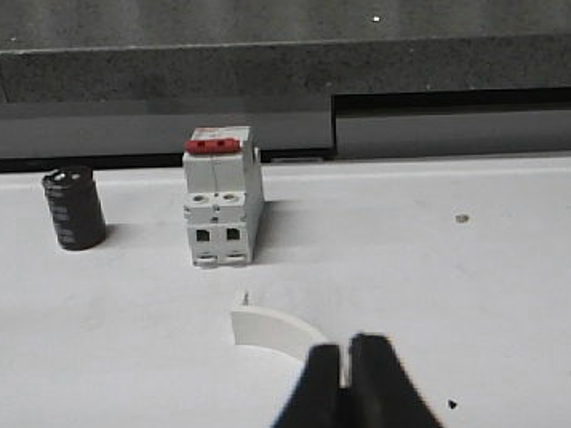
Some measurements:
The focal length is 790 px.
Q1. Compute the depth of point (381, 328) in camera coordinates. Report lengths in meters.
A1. 0.415 metres

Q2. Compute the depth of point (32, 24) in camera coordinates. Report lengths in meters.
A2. 0.617 metres

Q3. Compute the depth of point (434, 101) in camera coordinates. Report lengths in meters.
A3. 0.578 metres

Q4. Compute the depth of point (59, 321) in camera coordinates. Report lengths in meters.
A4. 0.447 metres

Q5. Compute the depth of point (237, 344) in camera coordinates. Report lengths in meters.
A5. 0.416 metres

